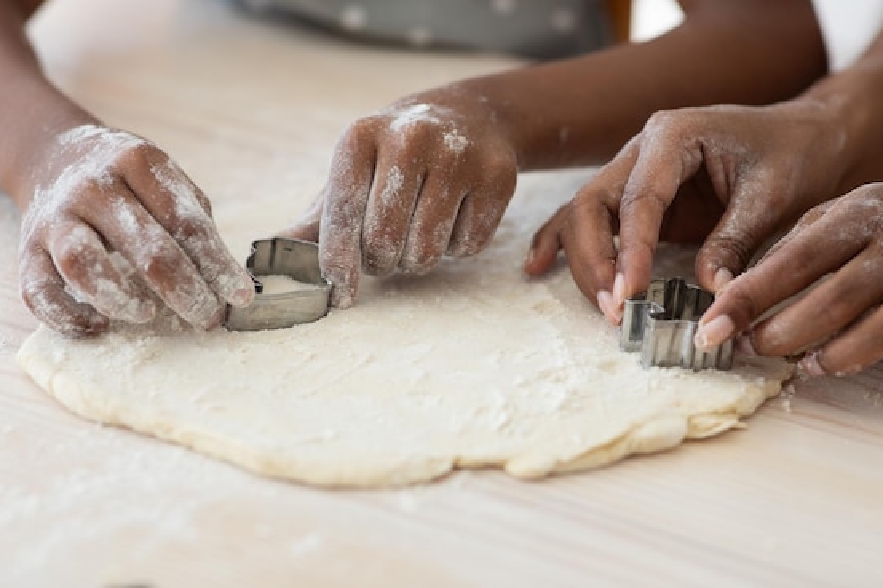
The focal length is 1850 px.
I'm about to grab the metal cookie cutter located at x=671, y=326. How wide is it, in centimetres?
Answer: 5.4 centimetres
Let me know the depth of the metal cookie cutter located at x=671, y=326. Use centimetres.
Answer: 81.4 centimetres
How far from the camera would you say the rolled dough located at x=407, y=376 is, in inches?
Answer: 31.7 inches
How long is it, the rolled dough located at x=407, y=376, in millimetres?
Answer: 326 millimetres
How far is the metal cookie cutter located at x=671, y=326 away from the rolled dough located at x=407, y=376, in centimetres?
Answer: 11.8 centimetres
